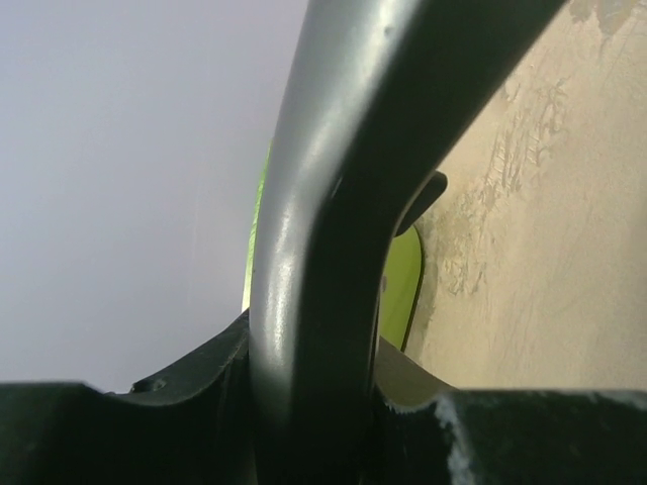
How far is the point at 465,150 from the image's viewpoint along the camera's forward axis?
13.18 inches

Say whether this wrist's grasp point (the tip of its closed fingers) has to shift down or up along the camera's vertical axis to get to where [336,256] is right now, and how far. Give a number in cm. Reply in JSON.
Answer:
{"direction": "up", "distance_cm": 2.3}

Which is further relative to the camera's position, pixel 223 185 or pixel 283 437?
pixel 223 185

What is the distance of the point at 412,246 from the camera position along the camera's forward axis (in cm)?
37.9

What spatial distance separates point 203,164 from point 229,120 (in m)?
0.076

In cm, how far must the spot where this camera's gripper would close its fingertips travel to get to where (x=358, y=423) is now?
8.1

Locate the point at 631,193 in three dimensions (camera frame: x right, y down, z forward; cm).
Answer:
(15.0, -2.6, 19.4)

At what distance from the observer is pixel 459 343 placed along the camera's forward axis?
1.052 ft

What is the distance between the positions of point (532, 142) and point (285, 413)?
0.257 m

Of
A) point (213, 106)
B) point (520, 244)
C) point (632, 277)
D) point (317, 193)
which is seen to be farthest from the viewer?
point (213, 106)

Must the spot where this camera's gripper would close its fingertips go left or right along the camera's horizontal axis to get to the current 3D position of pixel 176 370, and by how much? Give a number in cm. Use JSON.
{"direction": "left", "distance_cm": 2.4}

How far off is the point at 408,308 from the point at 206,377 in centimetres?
32.9

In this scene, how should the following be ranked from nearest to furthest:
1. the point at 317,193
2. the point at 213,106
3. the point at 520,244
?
the point at 317,193 → the point at 520,244 → the point at 213,106

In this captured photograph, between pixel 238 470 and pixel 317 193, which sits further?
pixel 238 470

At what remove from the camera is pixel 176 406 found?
5.2 centimetres

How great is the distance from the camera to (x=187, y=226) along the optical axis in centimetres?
60.9

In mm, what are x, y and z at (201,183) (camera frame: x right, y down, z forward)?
(-195, -95, 598)

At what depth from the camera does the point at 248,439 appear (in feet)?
0.292

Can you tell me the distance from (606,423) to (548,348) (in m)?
0.235

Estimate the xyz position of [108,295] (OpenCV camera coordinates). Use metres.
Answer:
(-0.341, 0.077, 0.603)

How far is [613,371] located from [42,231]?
663 millimetres

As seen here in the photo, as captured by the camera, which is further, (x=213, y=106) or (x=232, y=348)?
(x=213, y=106)

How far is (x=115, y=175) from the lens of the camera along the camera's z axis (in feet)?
1.851

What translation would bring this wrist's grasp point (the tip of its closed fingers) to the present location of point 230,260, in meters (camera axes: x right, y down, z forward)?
(-0.152, -0.001, 0.490)

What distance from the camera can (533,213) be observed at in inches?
10.07

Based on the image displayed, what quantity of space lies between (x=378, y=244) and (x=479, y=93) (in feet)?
0.084

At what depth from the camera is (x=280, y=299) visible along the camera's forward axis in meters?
0.067
